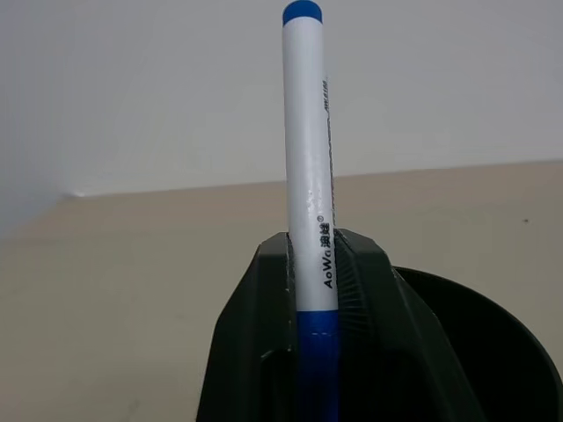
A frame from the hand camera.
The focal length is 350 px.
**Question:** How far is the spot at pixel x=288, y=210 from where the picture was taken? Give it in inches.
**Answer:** 3.8

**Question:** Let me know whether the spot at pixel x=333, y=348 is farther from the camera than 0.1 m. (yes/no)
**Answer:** No

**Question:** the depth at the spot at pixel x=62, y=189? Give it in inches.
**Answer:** 27.5

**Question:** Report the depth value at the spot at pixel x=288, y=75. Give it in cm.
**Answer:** 10.1

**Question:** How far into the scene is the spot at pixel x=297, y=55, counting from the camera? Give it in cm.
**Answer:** 10.0

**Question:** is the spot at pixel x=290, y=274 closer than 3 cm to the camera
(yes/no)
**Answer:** No

